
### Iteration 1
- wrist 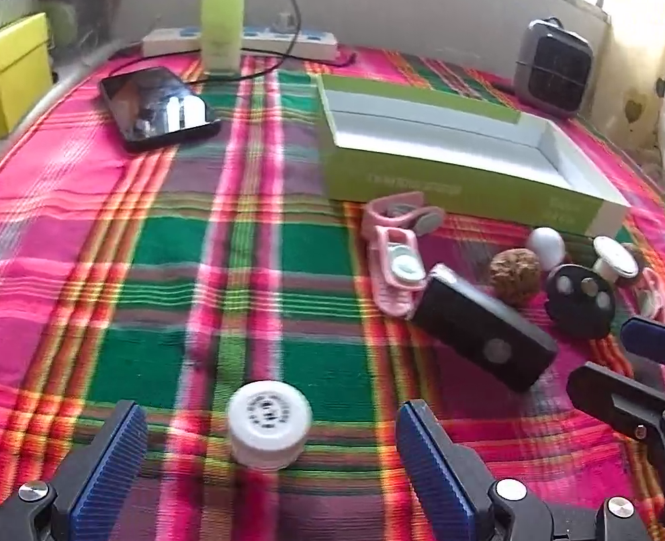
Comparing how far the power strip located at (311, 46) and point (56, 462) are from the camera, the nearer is point (56, 462).
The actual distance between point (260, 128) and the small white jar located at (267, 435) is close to 25.2cm.
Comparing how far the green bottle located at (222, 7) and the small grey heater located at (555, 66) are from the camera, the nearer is the green bottle.
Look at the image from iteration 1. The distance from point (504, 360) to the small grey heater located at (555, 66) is 51.8cm.

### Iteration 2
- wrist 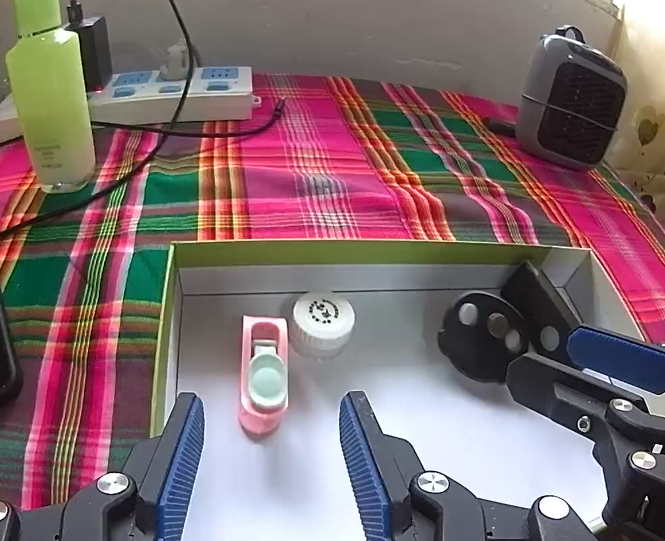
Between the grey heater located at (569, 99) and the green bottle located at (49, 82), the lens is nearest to the green bottle.
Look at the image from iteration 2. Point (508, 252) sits 21.1cm from the camera.
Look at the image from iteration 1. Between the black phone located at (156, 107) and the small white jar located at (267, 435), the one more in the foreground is the small white jar.
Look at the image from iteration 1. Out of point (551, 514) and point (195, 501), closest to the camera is point (551, 514).
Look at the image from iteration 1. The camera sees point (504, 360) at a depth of 16.5cm.
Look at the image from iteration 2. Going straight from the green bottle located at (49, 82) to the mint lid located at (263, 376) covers 21.1cm.
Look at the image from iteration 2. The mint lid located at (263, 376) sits 14.6cm from the camera.
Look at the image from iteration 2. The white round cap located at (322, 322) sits 17.2cm from the camera.
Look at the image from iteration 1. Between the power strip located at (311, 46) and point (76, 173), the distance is 36.0cm.
